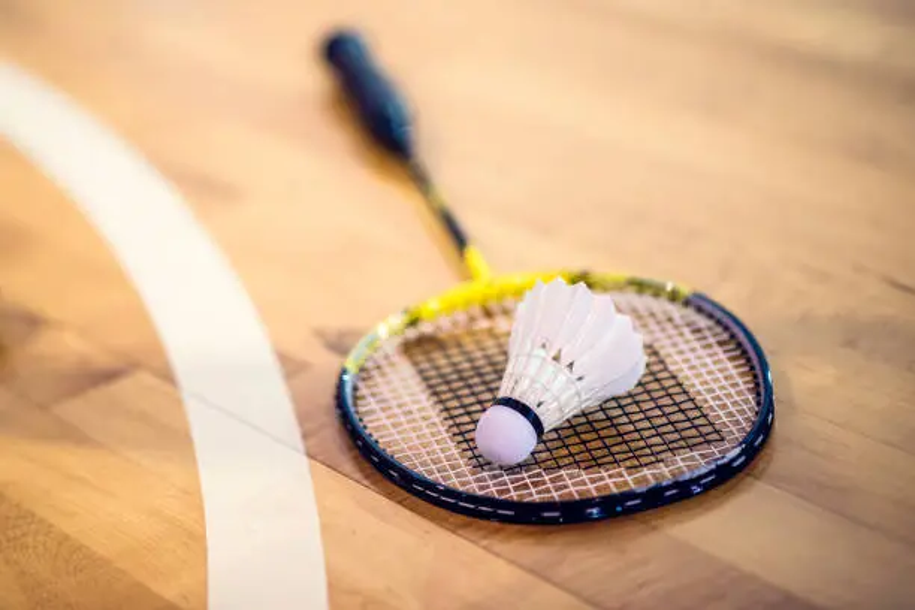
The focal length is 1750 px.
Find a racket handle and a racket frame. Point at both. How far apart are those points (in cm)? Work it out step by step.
Racket handle: pixel (371, 91), depth ≈ 110.6 cm
Racket frame: pixel (555, 507), depth ≈ 78.6 cm
Offset in the image plane ≈ 24.7 cm
Depth offset = 110.6 - 78.6 = 32.0 cm
Distance = sqrt(offset in the image plane^2 + depth offset^2) = sqrt(24.7^2 + 32.0^2) = 40.4 cm
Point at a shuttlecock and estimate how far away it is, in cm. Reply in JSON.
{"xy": [558, 367], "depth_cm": 82.1}
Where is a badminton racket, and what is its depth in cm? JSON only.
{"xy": [467, 367], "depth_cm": 90.3}
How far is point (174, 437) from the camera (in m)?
0.878
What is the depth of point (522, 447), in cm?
80.6
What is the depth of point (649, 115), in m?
1.132
